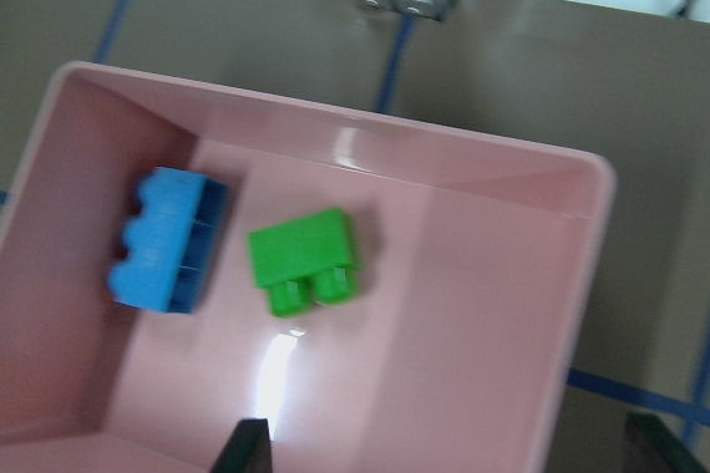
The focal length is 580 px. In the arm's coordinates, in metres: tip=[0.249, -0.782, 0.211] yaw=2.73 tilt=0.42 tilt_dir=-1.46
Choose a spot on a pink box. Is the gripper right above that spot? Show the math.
Pink box: at (411, 406)
Where the gripper would land: (497, 393)
Offset right in the picture ≈ -0.054 m
Offset up in the picture ≈ -0.007 m
Picture right, in the arm's axes = (cos(yaw), sin(yaw)) = (cos(2.73), sin(2.73)) = (-0.916, 0.400)
Picture up, in the arm's axes = (-sin(yaw), cos(yaw)) = (-0.400, -0.916)
Move = offset right × picture right + offset up × picture up = -0.054 × (-0.916, 0.400) + (-0.007) × (-0.400, -0.916) = (0.052, -0.015) m
New position = tip + move = (0.249, -0.782) + (0.052, -0.015) = (0.301, -0.797) m
Length of the move = √(0.052² + (-0.015)²) = 0.054 m
Lined up (within 0.02 m)? 0.054 ≥ 0.02, so no
